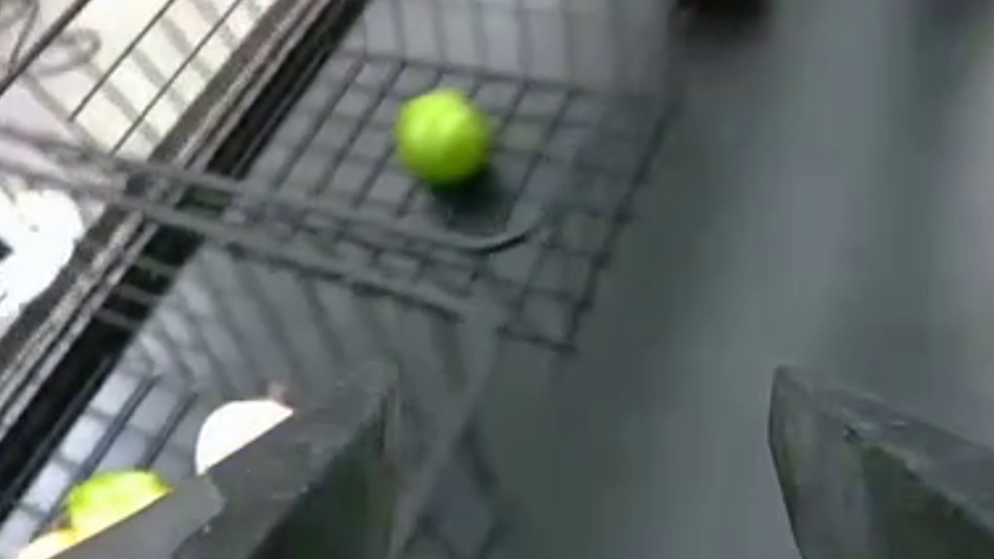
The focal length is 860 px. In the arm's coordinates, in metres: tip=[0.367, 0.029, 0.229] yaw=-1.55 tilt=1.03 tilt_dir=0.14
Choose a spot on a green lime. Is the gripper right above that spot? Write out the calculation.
Green lime: at (441, 135)
Going straight down, the gripper lands: below the picture
Gap right in the picture ≈ -0.083 m
Gap up in the picture ≈ 0.253 m
Picture right, in the arm's axes = (cos(yaw), sin(yaw)) = (cos(-1.55), sin(-1.55)) = (0.021, -1.000)
Picture up, in the arm's axes = (-sin(yaw), cos(yaw)) = (1.000, 0.021)
Move = gap right * picture right + gap up * picture up = -0.083 * (0.021, -1.000) + 0.253 * (1.000, 0.021) = (0.251, 0.088) m
New position = tip + move = (0.367, 0.029) + (0.251, 0.088) = (0.618, 0.117) m
Length of the move = sqrt(0.251^2 + 0.088^2) = 0.266 m
Lined up (within 0.02 m)? 0.266 >= 0.02, so no
